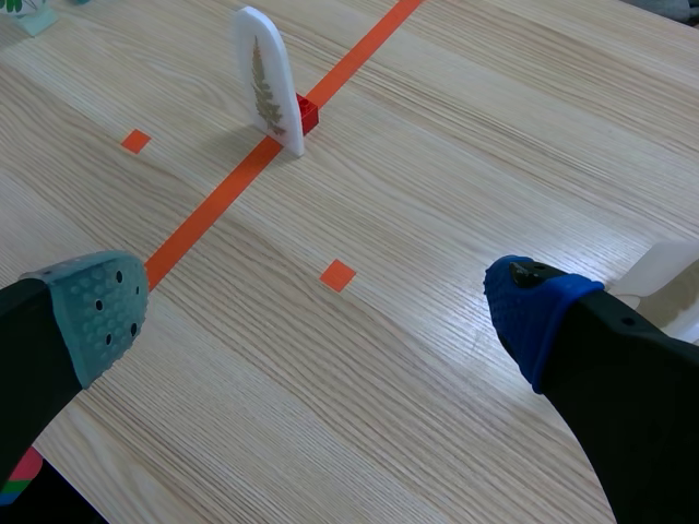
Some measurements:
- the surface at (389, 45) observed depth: 407 mm
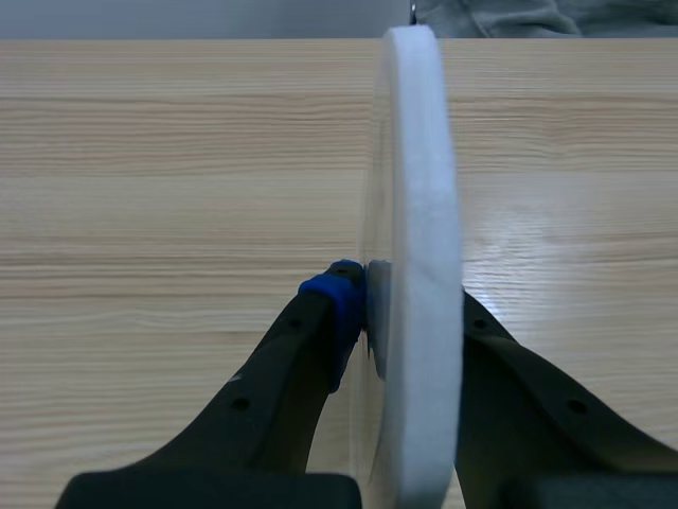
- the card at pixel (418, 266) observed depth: 77 mm
